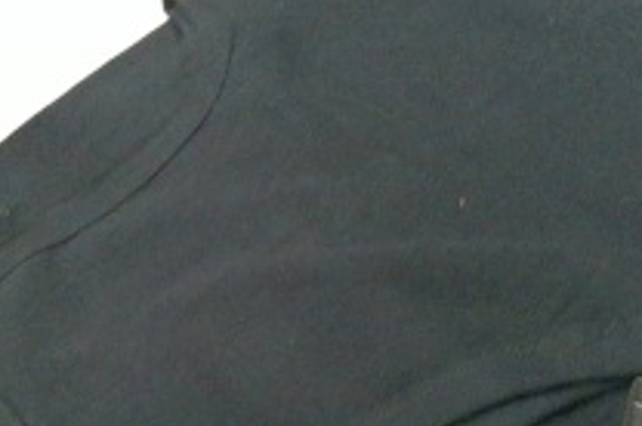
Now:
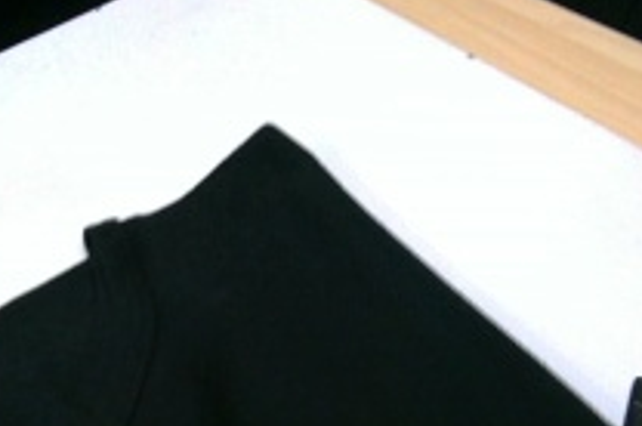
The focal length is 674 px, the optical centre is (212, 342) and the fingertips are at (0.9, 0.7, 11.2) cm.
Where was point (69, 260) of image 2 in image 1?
[155, 23]
